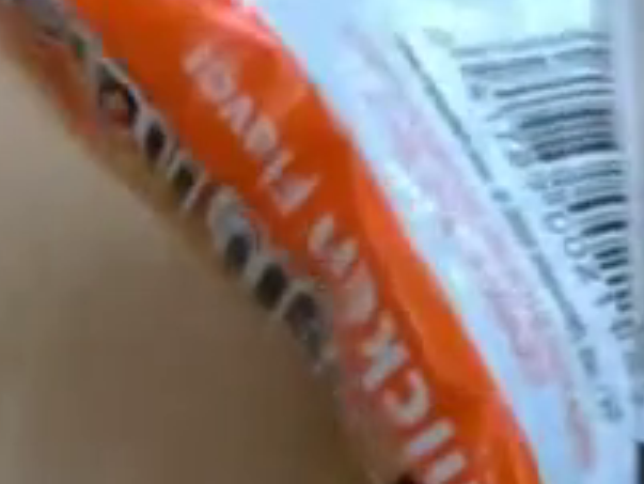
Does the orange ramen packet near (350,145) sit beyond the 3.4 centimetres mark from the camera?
Yes.
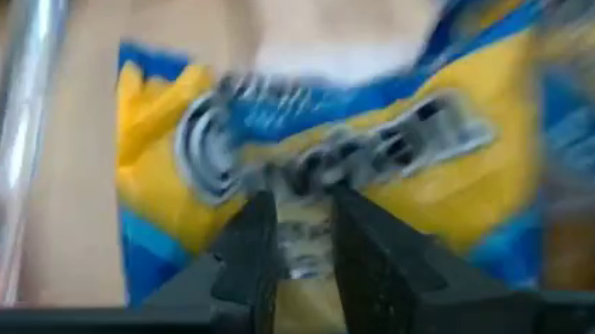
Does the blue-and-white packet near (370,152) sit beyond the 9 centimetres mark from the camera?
Yes.
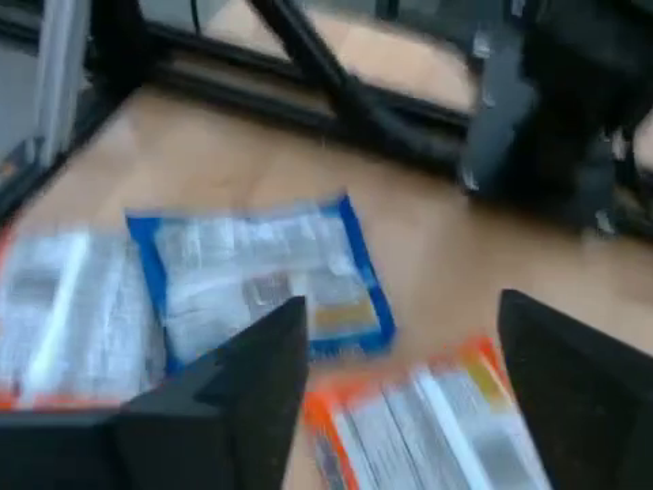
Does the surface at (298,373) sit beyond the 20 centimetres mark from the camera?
No.
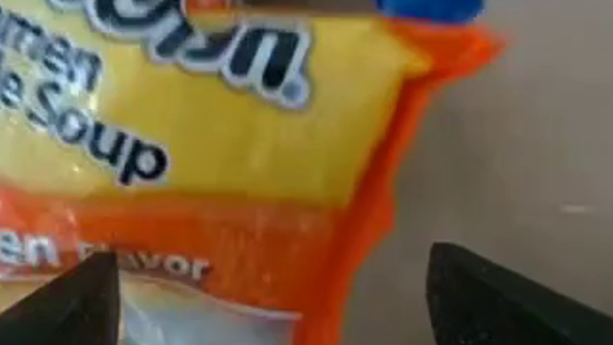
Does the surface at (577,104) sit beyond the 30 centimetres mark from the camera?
No.
